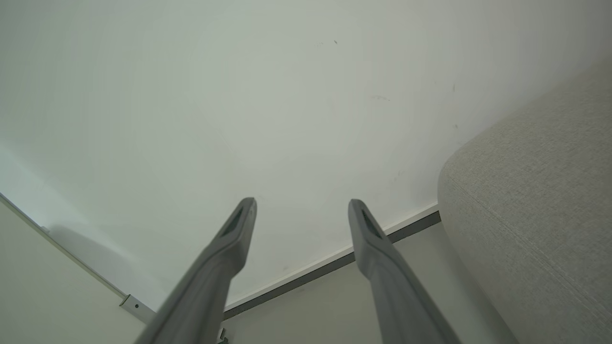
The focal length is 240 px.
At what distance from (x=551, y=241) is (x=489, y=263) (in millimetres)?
86

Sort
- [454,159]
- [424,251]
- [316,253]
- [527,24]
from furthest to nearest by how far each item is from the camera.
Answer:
[316,253] → [424,251] → [527,24] → [454,159]

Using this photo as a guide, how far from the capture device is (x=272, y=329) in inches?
32.53

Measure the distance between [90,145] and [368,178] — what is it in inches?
33.42

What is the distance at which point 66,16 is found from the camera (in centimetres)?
53.1

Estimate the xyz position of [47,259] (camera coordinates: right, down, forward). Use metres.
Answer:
(-0.800, 0.219, 0.686)

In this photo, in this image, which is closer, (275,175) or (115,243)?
(275,175)

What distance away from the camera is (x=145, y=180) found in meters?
0.74

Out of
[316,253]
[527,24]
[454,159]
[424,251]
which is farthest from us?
[316,253]

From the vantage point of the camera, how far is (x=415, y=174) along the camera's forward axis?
0.68 m

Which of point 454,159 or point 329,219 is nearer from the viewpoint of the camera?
point 454,159

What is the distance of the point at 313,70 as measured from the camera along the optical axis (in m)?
0.57

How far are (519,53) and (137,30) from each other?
0.91 m

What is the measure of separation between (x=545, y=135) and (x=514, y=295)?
0.647ft

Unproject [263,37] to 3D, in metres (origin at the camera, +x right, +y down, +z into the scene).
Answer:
(-0.095, -0.354, 0.540)

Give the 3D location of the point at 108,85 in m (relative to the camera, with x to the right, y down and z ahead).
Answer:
(-0.524, -0.278, 0.608)

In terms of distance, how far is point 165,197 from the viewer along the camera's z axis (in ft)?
2.51

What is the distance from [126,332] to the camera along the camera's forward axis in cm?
75.6

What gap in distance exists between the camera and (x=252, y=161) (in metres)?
0.69

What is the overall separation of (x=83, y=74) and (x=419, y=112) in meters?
0.89

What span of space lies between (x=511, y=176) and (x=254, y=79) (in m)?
0.55

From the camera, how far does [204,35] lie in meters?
0.54

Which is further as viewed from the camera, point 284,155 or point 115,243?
point 115,243
